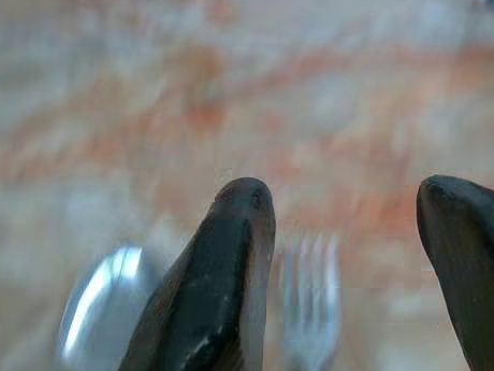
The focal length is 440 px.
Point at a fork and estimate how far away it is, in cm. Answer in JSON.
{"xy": [308, 272], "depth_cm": 20.7}
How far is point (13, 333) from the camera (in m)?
0.18
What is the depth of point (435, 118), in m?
0.33
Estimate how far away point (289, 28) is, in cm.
50.7
